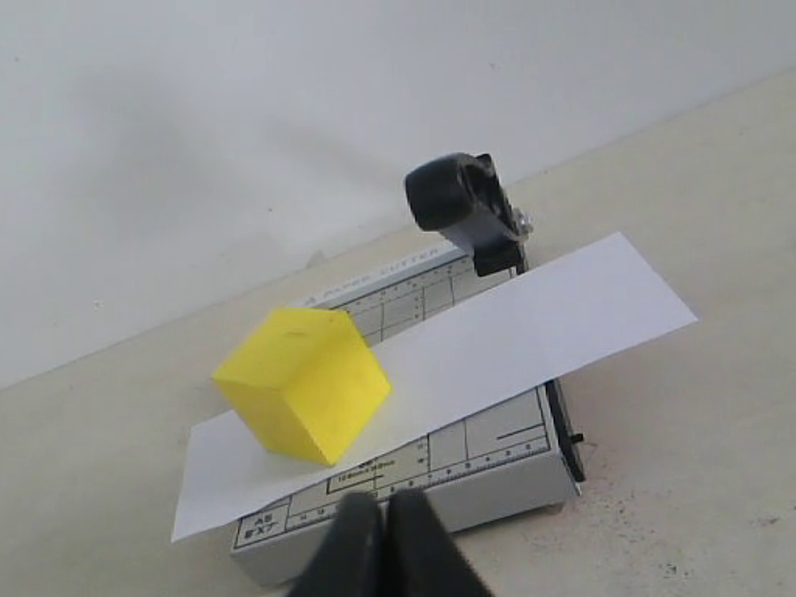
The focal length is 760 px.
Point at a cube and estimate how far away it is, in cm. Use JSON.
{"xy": [305, 384], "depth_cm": 39.3}
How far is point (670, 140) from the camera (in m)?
0.607
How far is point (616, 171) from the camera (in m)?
0.608
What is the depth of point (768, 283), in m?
0.431
